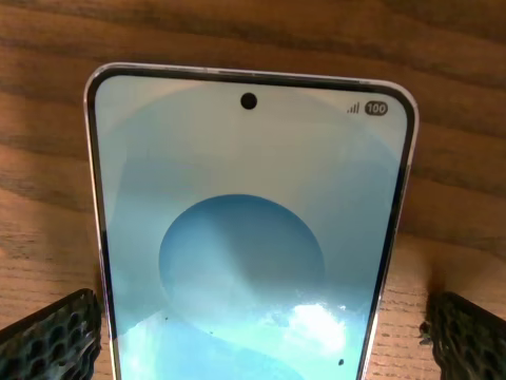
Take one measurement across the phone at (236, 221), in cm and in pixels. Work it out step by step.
Real span ≈ 7.0 cm
Endpoints: (97, 221), (396, 221)
Span in the image = 396 - 97 = 299 px
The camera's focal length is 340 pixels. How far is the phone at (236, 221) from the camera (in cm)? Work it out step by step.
Distance from the camera = focal length · real span / span in the image = 340 · 7.0 / 299 = 8.0 cm
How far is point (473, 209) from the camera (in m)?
0.085
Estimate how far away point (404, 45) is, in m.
0.073
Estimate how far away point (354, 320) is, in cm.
8.7
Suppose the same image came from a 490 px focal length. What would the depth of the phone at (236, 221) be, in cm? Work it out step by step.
Distance from the camera = focal length · real span / span in the image = 490 · 7.0 / 299 = 11.5 cm
